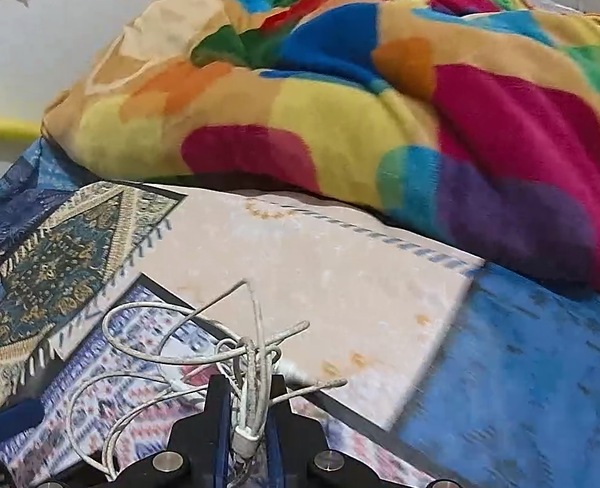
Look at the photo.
Estimate the distance from the camera to the patterned bedsheet at (374, 281). Report lengths in inches. Answer in JSON.
Answer:
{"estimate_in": 8.1}
Give the depth of the surface at (557, 363) relative to the camera. Report lengths in inches. Answer in JSON.
Answer:
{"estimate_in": 6.0}
From where this photo was taken, how far away is the surface at (93, 53) in inches? Answer in JSON.
Answer:
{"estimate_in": 44.1}
Camera distance of the surface at (12, 425) in inches? Answer in JSON.
Answer:
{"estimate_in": 5.6}
